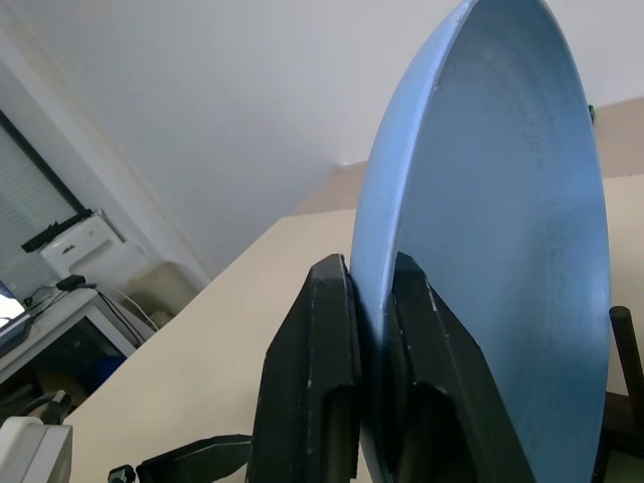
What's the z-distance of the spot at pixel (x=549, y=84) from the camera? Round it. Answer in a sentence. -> The camera is separated from the spot at pixel (x=549, y=84) by 16 cm.
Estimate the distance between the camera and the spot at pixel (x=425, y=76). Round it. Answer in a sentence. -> The z-distance from the camera to the spot at pixel (x=425, y=76) is 8 cm.
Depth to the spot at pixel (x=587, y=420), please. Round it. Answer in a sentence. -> The spot at pixel (x=587, y=420) is at a depth of 17 cm.
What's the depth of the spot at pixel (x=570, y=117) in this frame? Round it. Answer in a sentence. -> The range from the camera to the spot at pixel (x=570, y=117) is 18 cm.
